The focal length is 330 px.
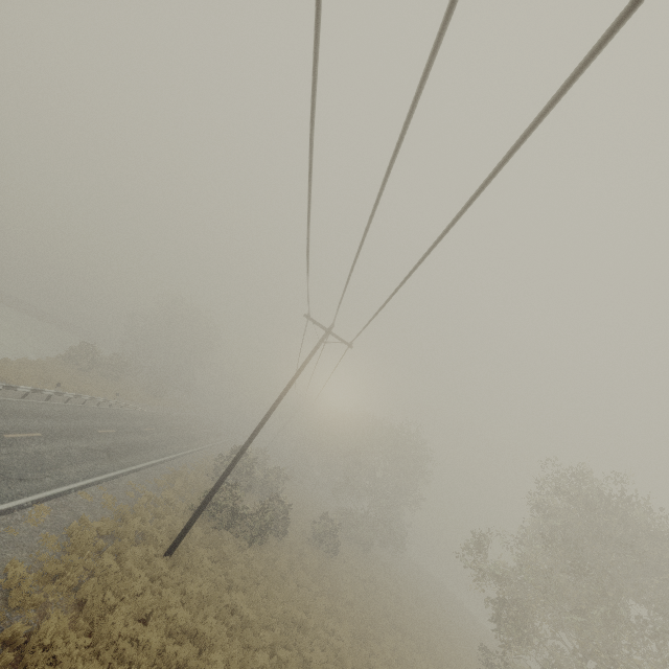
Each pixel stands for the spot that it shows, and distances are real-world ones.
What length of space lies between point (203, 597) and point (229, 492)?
23.0ft

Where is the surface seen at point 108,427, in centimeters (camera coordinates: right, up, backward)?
(-1580, -646, -2336)

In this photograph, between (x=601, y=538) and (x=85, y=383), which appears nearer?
(x=601, y=538)

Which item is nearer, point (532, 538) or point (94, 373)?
point (532, 538)

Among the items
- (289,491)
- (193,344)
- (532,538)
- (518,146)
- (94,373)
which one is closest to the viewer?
(518,146)

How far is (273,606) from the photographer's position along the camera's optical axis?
14.5m

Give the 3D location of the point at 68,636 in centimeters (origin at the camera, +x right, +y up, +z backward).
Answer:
(-626, -709, -787)

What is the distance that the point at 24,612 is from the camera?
8.19 m

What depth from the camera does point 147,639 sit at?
9406mm

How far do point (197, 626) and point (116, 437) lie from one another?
15.7 metres

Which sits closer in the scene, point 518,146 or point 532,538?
point 518,146

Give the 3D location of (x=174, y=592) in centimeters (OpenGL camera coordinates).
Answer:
(-566, -909, -1180)

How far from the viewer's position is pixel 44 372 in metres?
26.8

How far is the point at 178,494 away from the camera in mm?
20422

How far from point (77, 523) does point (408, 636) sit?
20842mm

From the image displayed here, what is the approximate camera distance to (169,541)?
15.1m

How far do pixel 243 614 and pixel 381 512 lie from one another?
25.5 m

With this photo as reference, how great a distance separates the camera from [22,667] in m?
7.10

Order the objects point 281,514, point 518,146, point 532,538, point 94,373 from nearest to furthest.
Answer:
1. point 518,146
2. point 532,538
3. point 281,514
4. point 94,373

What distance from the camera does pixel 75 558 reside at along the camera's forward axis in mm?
9883

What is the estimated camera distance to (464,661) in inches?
939

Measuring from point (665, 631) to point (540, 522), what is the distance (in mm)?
7203
